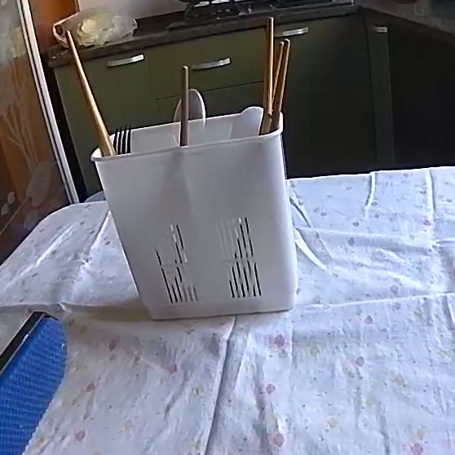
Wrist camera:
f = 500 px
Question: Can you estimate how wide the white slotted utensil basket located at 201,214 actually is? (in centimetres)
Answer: The breadth of the white slotted utensil basket located at 201,214 is about 13.8 centimetres.

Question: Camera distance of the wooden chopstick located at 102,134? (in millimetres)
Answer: The distance between the lens and the wooden chopstick located at 102,134 is 386 millimetres.

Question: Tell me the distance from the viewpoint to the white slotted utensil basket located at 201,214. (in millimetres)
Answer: Measured from the camera, the white slotted utensil basket located at 201,214 is 379 millimetres away.

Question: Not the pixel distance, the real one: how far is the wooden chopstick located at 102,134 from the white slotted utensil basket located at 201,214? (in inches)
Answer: The distance separating the wooden chopstick located at 102,134 and the white slotted utensil basket located at 201,214 is roughly 4.1 inches.

